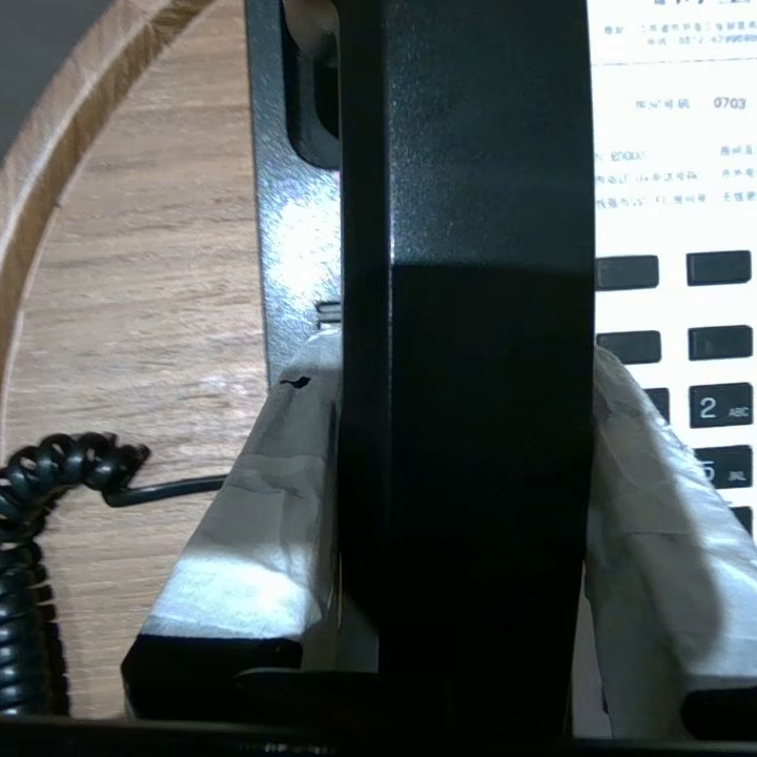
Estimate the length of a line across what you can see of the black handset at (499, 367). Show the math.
Real size ≈ 3.3 cm
Opposite edges: (344, 368), (591, 367)
Size in pixels = sqrt((591 - 344)^2 + (368 - 367)^2) = 247 px
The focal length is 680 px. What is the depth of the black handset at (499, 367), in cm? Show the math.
Depth = focal length * real size / size in pixels = 680 * 3.3 / 247 = 9.1 cm
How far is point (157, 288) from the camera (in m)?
0.209
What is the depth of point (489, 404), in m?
0.090
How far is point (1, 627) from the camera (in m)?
0.189
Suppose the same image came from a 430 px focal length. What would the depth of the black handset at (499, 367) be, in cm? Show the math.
Depth = focal length * real size / size in pixels = 430 * 3.3 / 247 = 5.7 cm
